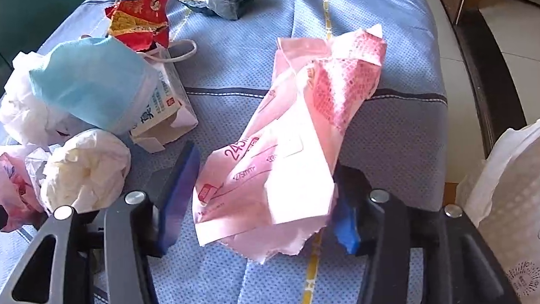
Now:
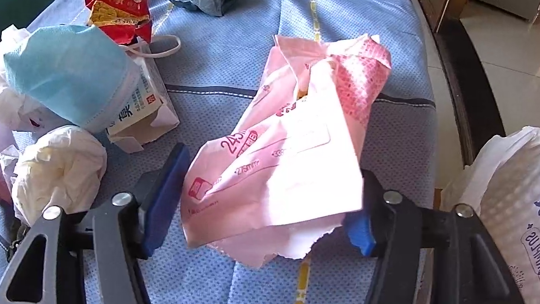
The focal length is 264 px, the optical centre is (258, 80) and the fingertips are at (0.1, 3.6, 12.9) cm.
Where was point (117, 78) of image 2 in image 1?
[136, 84]
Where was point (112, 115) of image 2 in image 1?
[134, 118]
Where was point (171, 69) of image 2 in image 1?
[190, 72]
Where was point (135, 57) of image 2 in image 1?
[154, 63]
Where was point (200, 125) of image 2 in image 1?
[218, 125]
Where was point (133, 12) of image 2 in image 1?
[151, 19]
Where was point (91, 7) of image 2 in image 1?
[111, 17]
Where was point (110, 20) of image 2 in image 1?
[129, 28]
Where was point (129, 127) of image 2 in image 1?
[150, 129]
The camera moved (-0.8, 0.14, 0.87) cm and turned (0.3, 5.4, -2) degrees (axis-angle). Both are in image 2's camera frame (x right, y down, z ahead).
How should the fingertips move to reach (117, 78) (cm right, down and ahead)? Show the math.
Match in image 1: (136, 84)
Lens distortion: too large to triangulate
Depth by eye ≈ 13.8 cm
Right of the camera ≈ -8.2 cm
Down from the camera ≈ -0.1 cm
Offset = (right, down, depth) − fingertips = (-8.2, -0.1, 13.8) − (0.1, 3.6, 12.9) = (-8.3, -3.7, 0.9) cm
Would closing now pinch that exact spot? no
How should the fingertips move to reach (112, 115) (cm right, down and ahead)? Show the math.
Match in image 1: (134, 118)
Lens distortion: too large to triangulate
Depth by eye ≈ 14.0 cm
Right of the camera ≈ -8.8 cm
Down from the camera ≈ 2.1 cm
Offset = (right, down, depth) − fingertips = (-8.8, 2.1, 14.0) − (0.1, 3.6, 12.9) = (-8.9, -1.5, 1.1) cm
Would closing now pinch that exact spot? no
